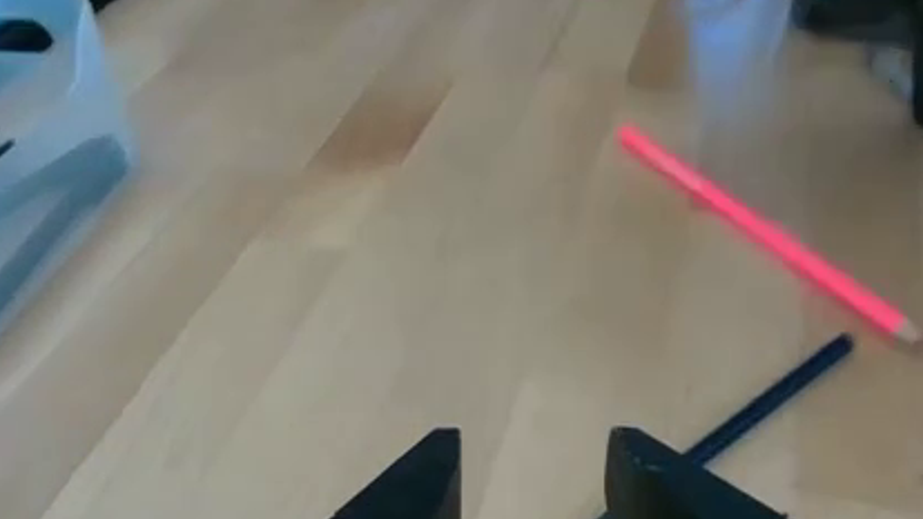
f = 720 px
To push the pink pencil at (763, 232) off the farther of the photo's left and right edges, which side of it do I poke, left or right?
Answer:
right
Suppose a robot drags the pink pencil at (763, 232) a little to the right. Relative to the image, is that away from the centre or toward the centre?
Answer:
away from the centre
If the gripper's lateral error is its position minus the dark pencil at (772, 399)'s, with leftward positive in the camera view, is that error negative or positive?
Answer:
positive
